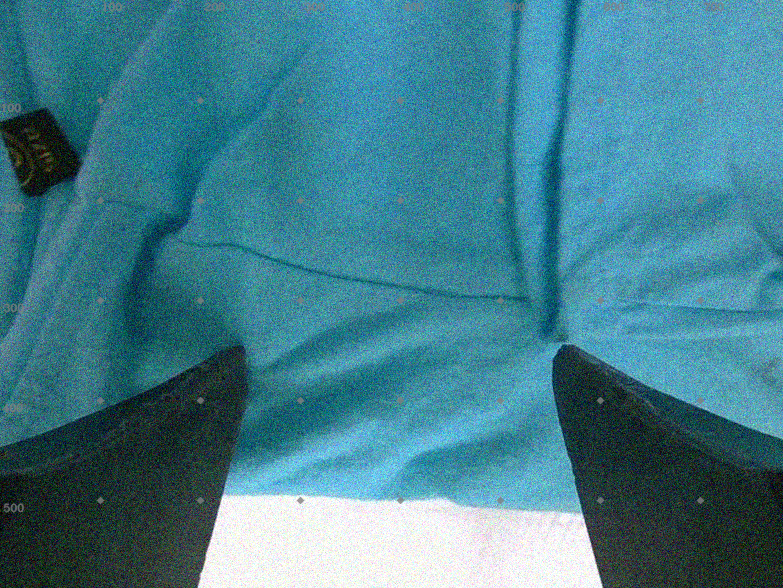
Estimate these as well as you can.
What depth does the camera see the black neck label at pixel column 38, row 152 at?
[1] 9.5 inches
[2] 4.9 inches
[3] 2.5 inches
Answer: 2
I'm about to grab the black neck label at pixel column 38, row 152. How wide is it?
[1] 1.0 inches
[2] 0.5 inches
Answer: 2
